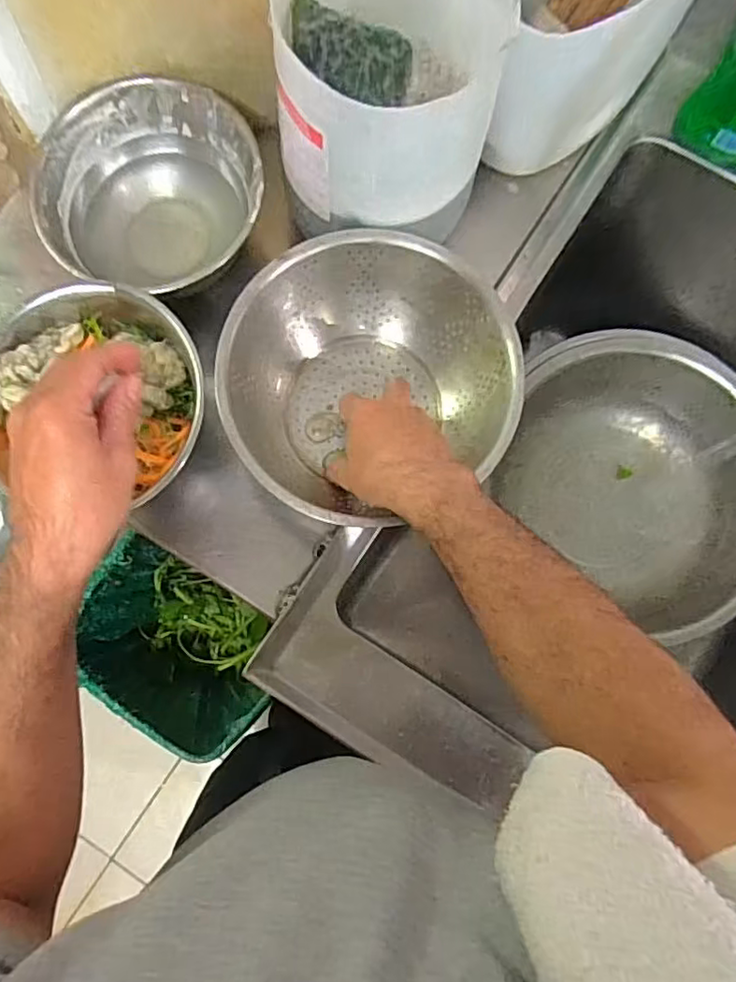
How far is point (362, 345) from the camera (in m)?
0.421
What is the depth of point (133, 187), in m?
0.446
